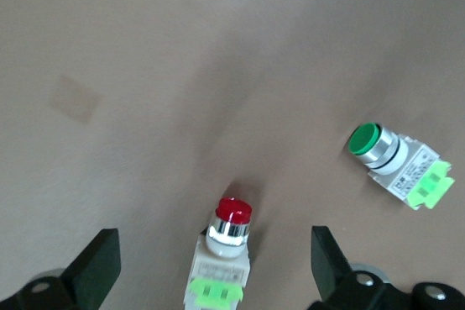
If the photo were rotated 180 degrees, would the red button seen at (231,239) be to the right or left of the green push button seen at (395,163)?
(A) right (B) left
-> (A) right
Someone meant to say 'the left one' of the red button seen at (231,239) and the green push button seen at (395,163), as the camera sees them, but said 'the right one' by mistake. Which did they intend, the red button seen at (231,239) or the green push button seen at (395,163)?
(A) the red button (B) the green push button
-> (A) the red button
